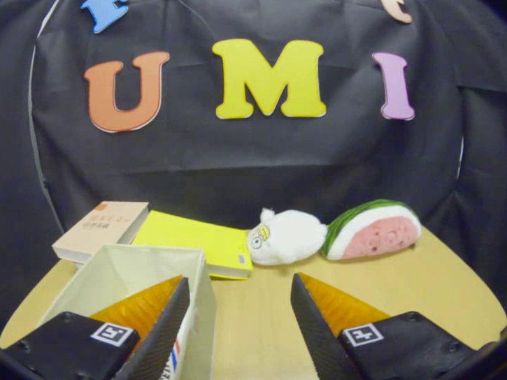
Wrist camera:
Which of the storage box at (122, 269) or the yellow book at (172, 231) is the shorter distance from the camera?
Looks like the storage box.

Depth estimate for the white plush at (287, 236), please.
468 millimetres from the camera.

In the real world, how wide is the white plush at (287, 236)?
Best guess: 181 millimetres.

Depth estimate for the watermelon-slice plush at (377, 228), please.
About 447 millimetres.

